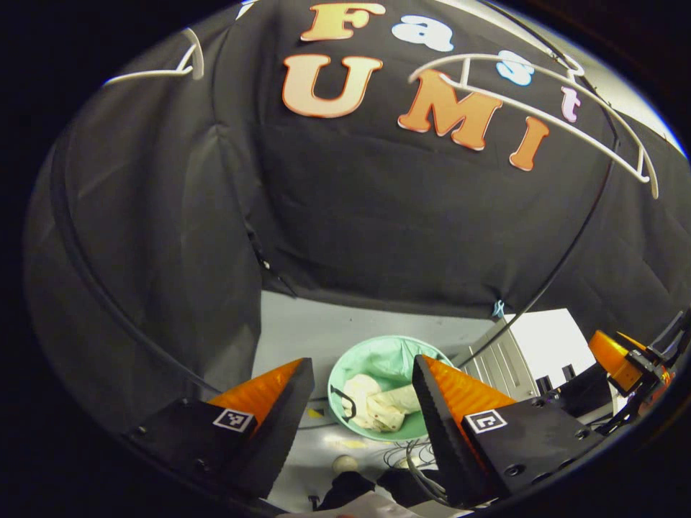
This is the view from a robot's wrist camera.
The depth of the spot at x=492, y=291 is 116.5 cm.
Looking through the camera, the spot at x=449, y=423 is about 6.5 cm away.
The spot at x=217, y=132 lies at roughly 62.3 cm from the camera.
